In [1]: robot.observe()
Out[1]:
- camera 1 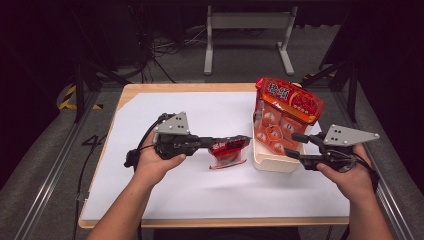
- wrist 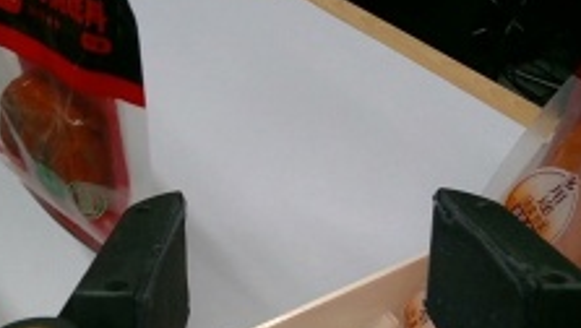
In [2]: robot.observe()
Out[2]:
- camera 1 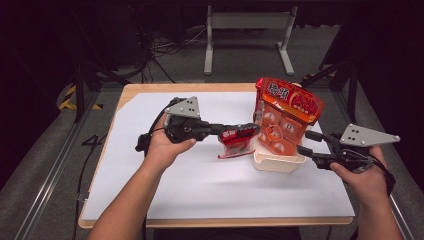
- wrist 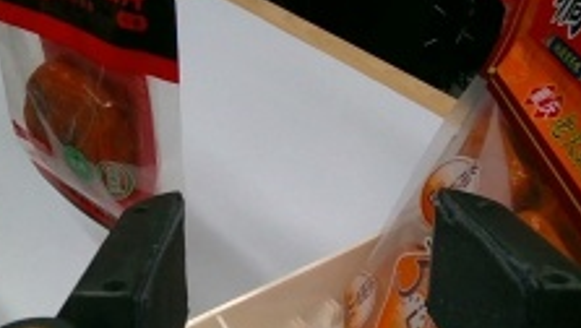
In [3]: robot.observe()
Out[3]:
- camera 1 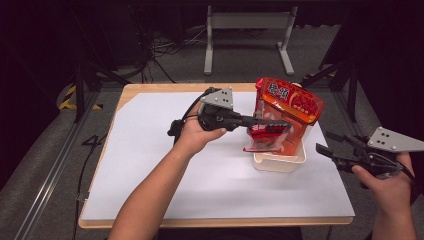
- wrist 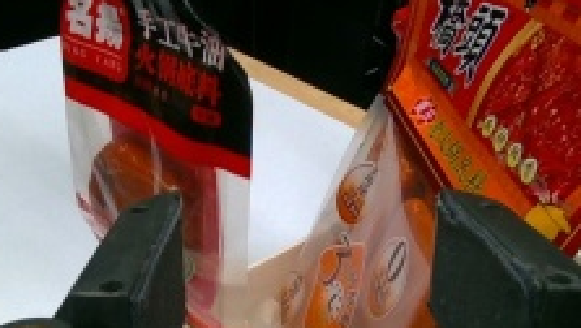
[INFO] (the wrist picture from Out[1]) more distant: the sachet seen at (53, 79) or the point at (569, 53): the point at (569, 53)
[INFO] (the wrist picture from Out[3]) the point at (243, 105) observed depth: 17.2 cm
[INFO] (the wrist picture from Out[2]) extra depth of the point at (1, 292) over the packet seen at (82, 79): 11.9 cm
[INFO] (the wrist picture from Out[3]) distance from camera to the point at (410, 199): 24.8 cm
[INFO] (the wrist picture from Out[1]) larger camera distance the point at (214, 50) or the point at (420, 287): the point at (214, 50)
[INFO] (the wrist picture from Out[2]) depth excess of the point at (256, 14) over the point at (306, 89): 16.3 cm
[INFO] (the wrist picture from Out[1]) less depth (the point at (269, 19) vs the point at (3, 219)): the point at (3, 219)
